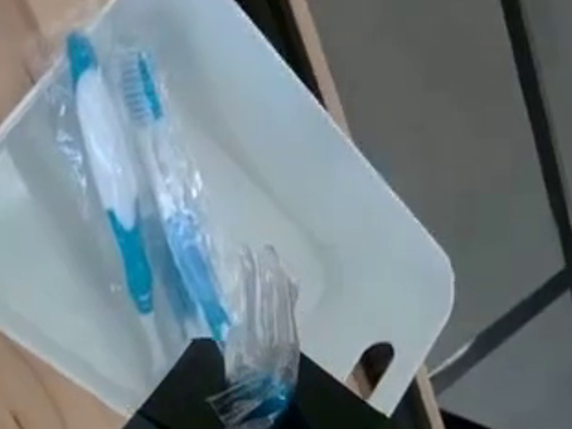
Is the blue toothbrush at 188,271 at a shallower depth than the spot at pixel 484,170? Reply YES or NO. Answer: YES
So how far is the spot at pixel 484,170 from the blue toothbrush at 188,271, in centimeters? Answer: 162 cm
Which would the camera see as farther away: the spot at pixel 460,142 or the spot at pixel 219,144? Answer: the spot at pixel 460,142
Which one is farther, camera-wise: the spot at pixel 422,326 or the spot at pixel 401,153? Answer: the spot at pixel 401,153
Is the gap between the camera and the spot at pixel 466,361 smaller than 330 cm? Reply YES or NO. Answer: YES
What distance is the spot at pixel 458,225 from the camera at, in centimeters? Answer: 169 cm
